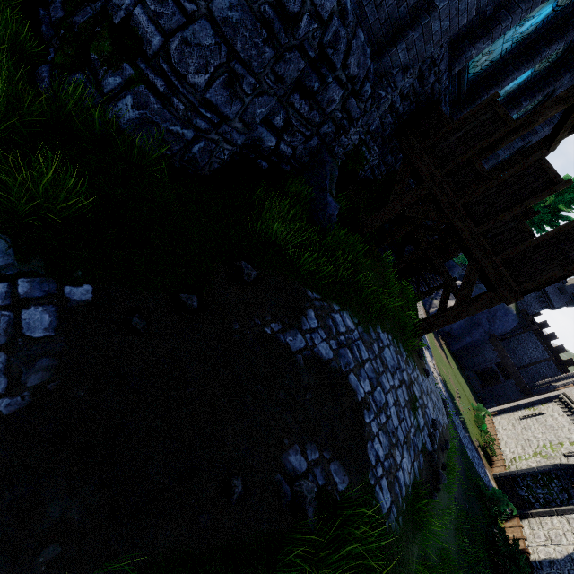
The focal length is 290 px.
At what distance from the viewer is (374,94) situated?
22.8ft

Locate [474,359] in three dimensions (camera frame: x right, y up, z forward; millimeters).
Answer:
(27006, -10377, 41250)

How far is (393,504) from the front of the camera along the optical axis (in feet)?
14.0

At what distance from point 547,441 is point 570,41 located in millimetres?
29056

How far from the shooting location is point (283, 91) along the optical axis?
16.4ft

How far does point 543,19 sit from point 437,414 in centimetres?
1255

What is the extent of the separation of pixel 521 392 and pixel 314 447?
47758 mm

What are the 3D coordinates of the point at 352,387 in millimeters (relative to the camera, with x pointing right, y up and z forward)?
(1064, -1651, 4695)

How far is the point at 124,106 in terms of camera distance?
13.1ft

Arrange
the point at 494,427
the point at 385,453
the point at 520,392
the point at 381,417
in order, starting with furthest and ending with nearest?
the point at 520,392 → the point at 494,427 → the point at 381,417 → the point at 385,453

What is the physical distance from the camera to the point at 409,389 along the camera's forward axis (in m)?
6.46

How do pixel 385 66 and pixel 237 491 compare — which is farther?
pixel 385 66

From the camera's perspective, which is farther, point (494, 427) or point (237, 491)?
point (494, 427)

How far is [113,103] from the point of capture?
13.1ft

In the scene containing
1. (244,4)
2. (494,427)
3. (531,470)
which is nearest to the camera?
(244,4)

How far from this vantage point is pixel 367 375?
204 inches

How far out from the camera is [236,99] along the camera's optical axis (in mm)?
4434

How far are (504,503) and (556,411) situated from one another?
1755cm

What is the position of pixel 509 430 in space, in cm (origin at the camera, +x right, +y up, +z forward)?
(2247, -1451, 2894)

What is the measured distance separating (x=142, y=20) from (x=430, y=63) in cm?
727

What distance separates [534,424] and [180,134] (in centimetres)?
3842

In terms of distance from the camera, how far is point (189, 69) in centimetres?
397

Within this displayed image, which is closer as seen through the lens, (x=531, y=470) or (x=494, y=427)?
(x=531, y=470)
